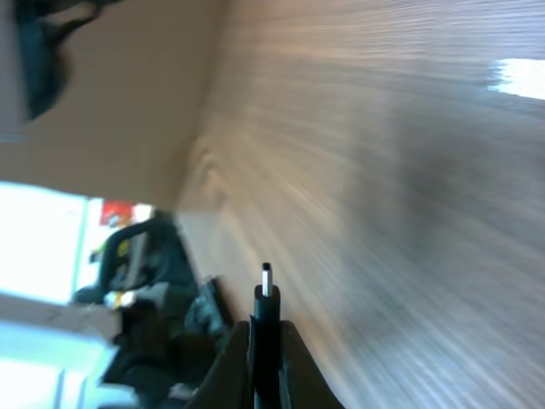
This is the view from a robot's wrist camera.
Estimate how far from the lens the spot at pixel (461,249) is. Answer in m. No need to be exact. 0.23m
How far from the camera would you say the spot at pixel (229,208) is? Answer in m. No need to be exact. 0.59m
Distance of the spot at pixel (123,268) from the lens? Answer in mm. 1992mm
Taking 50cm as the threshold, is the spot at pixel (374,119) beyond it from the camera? no
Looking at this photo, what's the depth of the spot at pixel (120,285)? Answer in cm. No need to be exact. 203cm
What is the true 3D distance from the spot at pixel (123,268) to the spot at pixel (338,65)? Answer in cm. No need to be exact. 191cm
